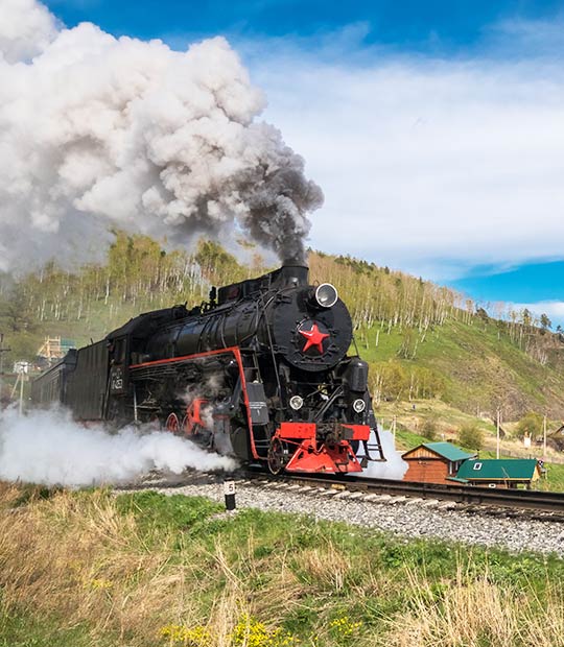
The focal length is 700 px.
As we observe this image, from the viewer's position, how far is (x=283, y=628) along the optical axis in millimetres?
6109

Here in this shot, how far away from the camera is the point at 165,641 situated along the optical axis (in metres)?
5.91

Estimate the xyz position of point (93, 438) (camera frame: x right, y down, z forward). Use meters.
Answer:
(-5.02, 3.08, 18.58)

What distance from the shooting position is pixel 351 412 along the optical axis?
1446 centimetres

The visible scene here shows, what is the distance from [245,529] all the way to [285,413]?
4.74 m

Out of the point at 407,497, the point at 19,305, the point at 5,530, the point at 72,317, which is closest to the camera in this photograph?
the point at 5,530

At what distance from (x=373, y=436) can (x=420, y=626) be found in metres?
25.0

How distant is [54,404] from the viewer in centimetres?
2747

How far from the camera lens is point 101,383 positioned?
68.4ft

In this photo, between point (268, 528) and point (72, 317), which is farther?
point (72, 317)

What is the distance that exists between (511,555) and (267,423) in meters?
7.08

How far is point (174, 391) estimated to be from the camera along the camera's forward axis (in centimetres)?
1670

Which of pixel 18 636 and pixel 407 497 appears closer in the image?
pixel 18 636

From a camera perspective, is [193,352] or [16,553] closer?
[16,553]

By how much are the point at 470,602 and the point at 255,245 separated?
45.2ft

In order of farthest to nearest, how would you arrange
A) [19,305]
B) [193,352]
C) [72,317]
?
1. [72,317]
2. [19,305]
3. [193,352]

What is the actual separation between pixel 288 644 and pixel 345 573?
3.85 feet

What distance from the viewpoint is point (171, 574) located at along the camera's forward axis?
7.86 meters

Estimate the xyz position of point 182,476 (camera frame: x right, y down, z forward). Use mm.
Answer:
(-2266, 3476, 15836)

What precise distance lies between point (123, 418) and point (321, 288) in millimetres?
7992

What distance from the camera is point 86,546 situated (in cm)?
921

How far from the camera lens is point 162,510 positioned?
11.2 meters

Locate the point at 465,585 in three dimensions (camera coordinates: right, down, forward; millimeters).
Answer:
(1575, 2257, 5988)
